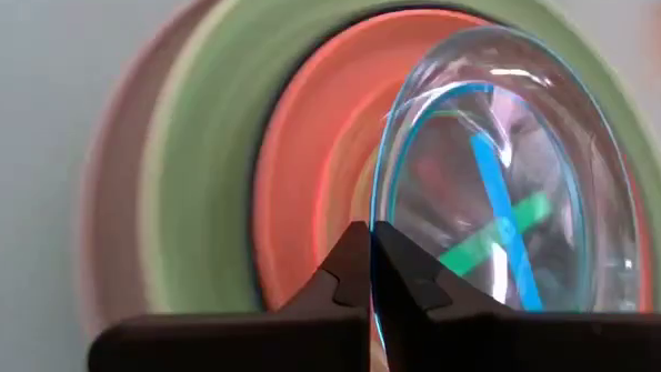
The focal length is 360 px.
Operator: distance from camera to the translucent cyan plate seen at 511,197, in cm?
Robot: It's about 15.1 centimeters away.
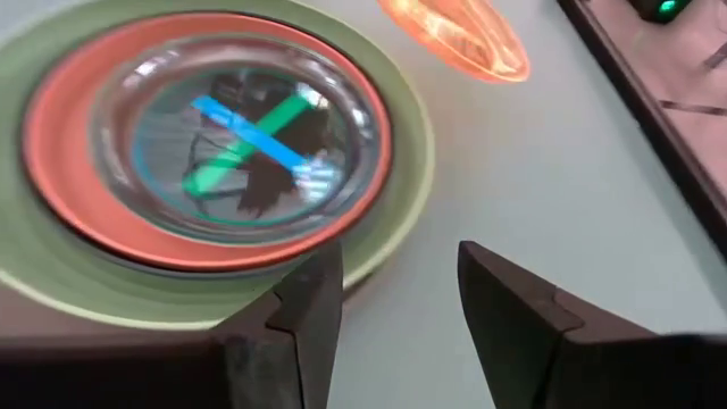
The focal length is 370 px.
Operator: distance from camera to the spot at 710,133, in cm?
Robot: It's about 211.0 centimeters away.
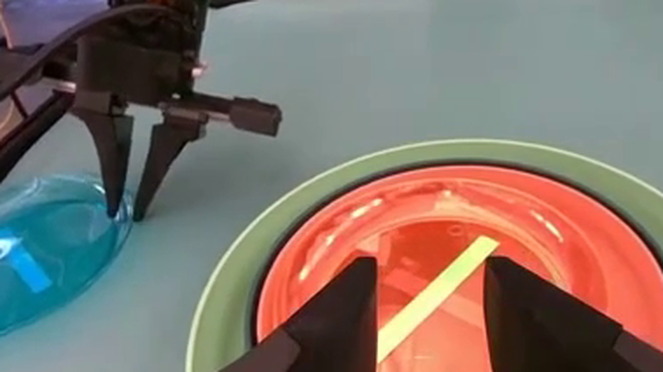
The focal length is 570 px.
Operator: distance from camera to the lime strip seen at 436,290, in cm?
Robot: It's about 28.7 centimeters away.
